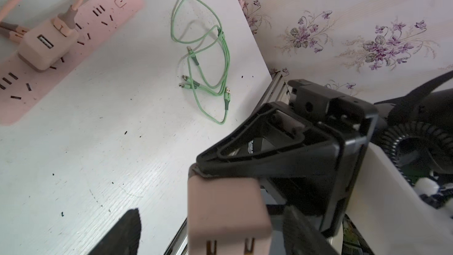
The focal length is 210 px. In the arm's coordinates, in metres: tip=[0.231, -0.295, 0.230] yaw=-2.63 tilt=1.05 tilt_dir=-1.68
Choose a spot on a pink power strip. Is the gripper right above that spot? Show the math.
Pink power strip: at (2, 101)
Where the gripper would land: (192, 214)
Offset right in the image ≈ -0.082 m
Offset up in the image ≈ 0.078 m
Image right, in the arm's axes = (cos(yaw), sin(yaw)) = (cos(-2.63), sin(-2.63)) = (-0.872, -0.490)
Image up, in the arm's axes = (-sin(yaw), cos(yaw)) = (0.490, -0.872)
Move = offset right × image right + offset up × image up = -0.082 × (-0.872, -0.490) + 0.078 × (0.490, -0.872) = (0.110, -0.028) m
New position = tip + move = (0.231, -0.295) + (0.110, -0.028) = (0.341, -0.323) m
Length of the move = √(0.110² + (-0.028)²) = 0.114 m
Lined up (within 0.02 m)? 0.114 ≥ 0.02, so no
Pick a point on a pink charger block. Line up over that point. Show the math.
Pink charger block: at (227, 223)
Where the gripper would land: (192, 214)
Offset right in the image ≈ 0.010 m
Offset up in the image ≈ -0.003 m
Image right, in the arm's axes = (cos(yaw), sin(yaw)) = (cos(-2.63), sin(-2.63)) = (-0.872, -0.490)
Image up, in the arm's axes = (-sin(yaw), cos(yaw)) = (0.490, -0.872)
Move = offset right × image right + offset up × image up = 0.010 × (-0.872, -0.490) + (-0.003) × (0.490, -0.872) = (-0.010, -0.002) m
New position = tip + move = (0.231, -0.295) + (-0.010, -0.002) = (0.221, -0.297) m
Length of the move = √((-0.010)² + (-0.002)²) = 0.010 m
Lined up to begin with (within 0.02 m)? 0.010 < 0.02, so yes
